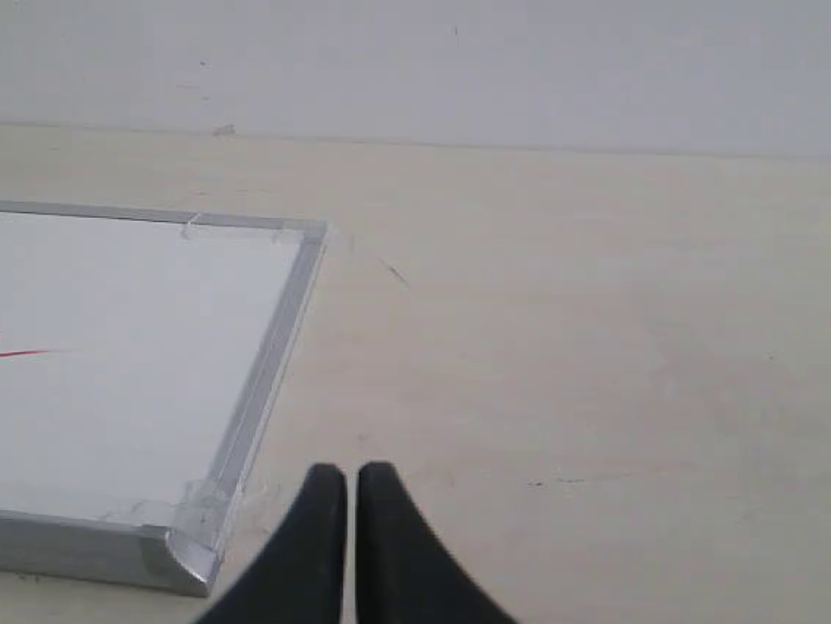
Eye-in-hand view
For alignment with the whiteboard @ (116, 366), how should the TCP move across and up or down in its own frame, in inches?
It's 5.3 in left and 3.7 in down.
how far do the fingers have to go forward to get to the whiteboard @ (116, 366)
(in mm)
About 274 mm.
